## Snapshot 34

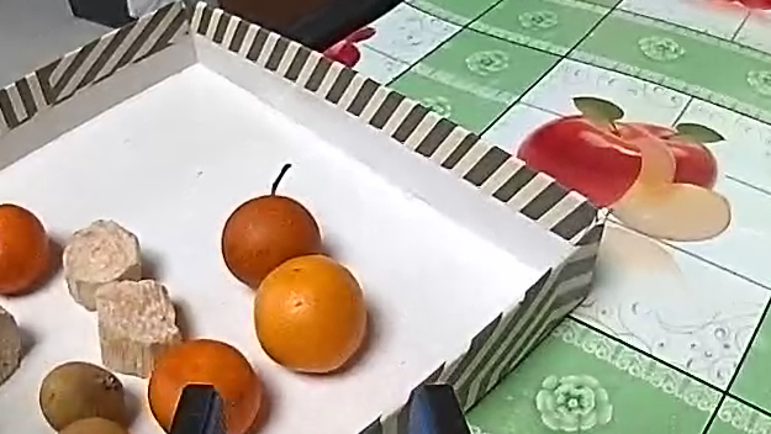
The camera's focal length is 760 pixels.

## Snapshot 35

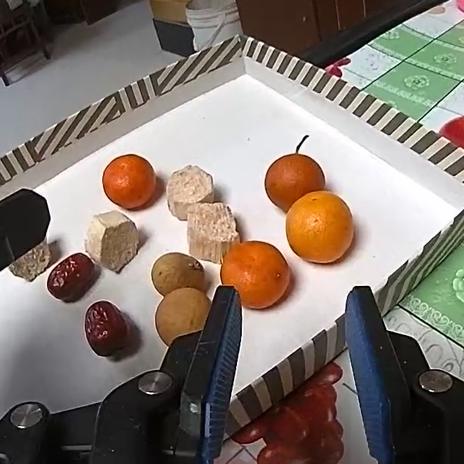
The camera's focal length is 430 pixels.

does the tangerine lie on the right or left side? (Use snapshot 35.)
left
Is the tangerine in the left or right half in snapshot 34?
left
